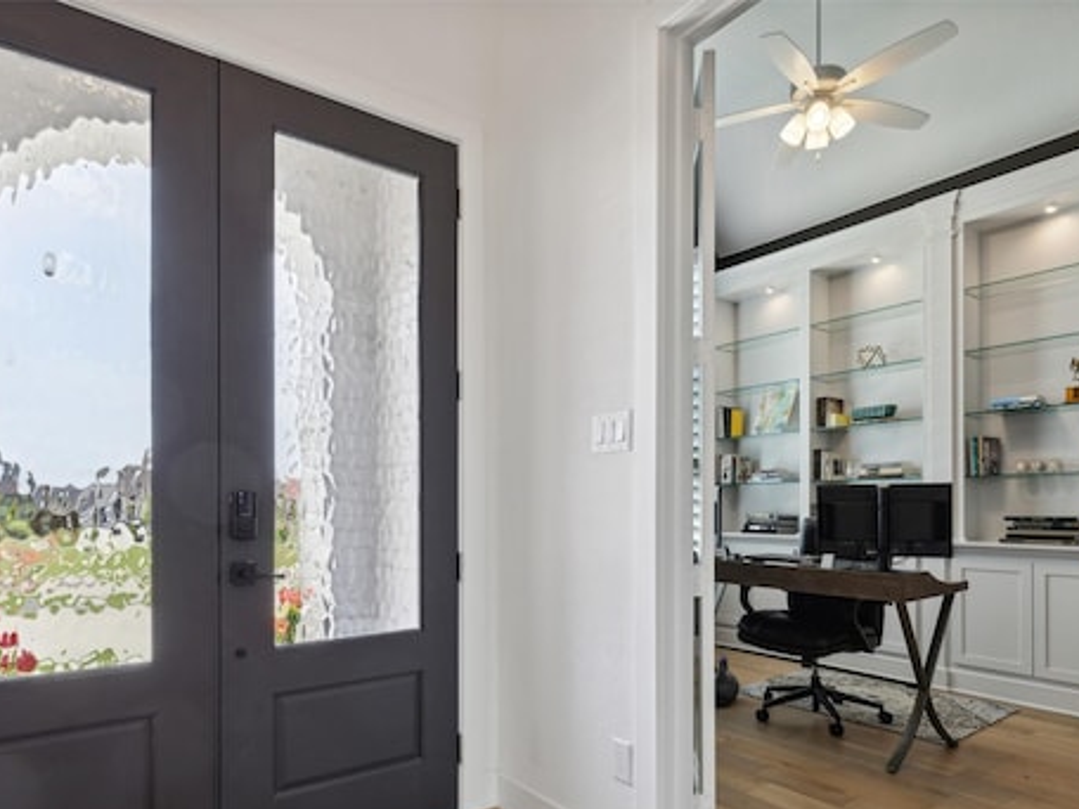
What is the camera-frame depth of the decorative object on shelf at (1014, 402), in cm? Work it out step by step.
Edges: (988, 405), (1046, 400)
Actual size across the view ≈ 32.9 cm
Apparent size = √((1046 − 988)² + (405 − 400)²) = 58 px
Focal length ≈ 700 px
Distance = focal length × actual size / apparent size = 700 × 32.9 / 58 = 397.1 cm
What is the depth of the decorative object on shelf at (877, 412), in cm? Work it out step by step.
Edges: (850, 414), (897, 411)
Actual size across the view ≈ 30.8 cm
Apparent size = √((897 − 850)² + (414 − 411)²) = 47 px
Distance = focal length × actual size / apparent size = 700 × 30.8 / 47 = 458.7 cm
